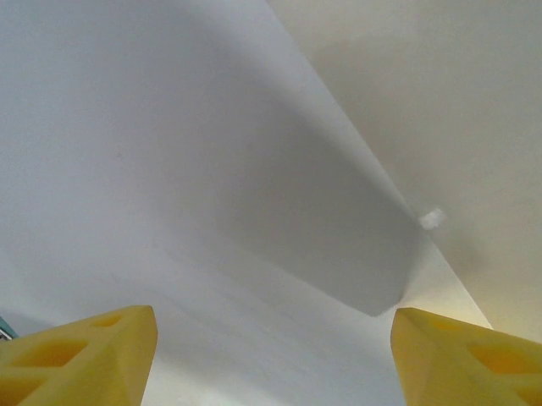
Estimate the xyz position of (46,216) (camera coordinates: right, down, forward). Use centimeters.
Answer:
(-10.2, 0.6, 15.1)

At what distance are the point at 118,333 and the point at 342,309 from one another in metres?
0.063

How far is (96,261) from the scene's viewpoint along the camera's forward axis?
15.6 centimetres

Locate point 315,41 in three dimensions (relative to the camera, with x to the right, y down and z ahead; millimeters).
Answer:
(8, -30, 61)

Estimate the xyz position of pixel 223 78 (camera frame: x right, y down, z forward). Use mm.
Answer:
(-10, -28, 73)

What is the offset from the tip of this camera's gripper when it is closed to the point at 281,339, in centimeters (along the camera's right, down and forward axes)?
(0.3, 1.8, 3.2)

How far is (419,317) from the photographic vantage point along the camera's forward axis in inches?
3.22

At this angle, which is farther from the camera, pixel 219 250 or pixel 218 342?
pixel 218 342

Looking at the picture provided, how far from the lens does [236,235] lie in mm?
102

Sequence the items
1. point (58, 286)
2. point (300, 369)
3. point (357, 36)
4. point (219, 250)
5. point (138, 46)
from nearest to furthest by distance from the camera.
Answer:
point (357, 36)
point (138, 46)
point (219, 250)
point (300, 369)
point (58, 286)

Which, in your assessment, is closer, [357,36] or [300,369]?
[357,36]

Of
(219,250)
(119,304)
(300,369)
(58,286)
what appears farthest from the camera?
(58,286)

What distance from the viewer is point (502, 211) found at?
0.064 metres

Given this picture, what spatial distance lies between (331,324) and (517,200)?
0.066 meters

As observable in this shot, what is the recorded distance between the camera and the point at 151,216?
11.5 centimetres

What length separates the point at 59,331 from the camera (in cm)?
7.3

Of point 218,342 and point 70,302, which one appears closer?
point 218,342

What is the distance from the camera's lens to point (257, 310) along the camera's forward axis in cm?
12.1

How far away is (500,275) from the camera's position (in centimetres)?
7.2

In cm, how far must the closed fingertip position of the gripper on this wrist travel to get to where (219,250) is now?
3.0

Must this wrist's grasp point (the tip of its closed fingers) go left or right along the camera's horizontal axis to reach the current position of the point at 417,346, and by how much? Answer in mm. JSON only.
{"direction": "right", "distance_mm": 34}

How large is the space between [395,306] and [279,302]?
3.8cm

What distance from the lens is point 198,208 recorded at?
102 millimetres

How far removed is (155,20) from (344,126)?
0.047m

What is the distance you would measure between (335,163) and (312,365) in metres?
0.089

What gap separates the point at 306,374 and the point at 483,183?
10.4cm

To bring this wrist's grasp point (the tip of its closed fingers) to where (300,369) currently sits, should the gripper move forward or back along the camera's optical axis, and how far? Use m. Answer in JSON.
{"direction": "forward", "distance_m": 0.039}
